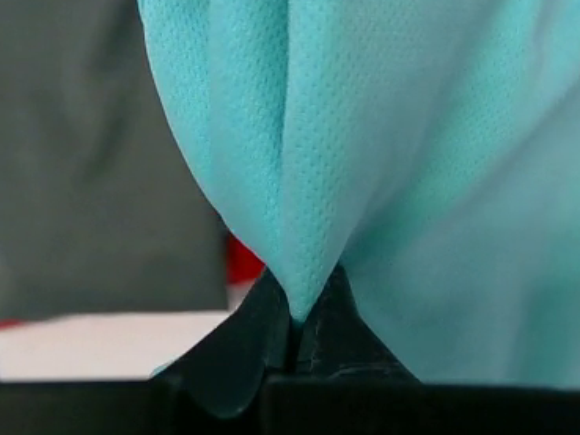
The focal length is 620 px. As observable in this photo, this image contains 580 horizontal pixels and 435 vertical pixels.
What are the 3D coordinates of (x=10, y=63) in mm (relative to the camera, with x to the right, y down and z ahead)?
(-139, -77, 314)

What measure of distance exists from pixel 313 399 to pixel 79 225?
28.9 centimetres

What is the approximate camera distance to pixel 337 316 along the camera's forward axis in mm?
106

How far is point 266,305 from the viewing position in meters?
0.112

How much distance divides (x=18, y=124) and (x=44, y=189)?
0.117 feet

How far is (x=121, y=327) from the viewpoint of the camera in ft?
1.305

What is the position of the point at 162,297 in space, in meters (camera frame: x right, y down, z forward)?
(-0.060, 0.038, 0.299)

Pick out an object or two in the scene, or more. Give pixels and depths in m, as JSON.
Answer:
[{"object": "teal shirt", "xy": [469, 109], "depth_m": 0.136}]

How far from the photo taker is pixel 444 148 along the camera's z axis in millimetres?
137

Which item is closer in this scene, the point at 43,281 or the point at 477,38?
the point at 477,38

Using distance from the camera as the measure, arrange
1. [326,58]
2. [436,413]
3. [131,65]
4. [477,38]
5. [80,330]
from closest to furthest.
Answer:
[436,413], [326,58], [477,38], [131,65], [80,330]

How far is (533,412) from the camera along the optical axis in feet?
0.108

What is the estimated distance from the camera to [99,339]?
407mm

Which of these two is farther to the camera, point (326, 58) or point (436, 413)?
point (326, 58)

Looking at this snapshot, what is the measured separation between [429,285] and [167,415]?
126 millimetres

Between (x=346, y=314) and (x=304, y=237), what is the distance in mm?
15

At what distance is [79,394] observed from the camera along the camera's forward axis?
3.5 centimetres

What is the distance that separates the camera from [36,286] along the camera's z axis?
319 millimetres
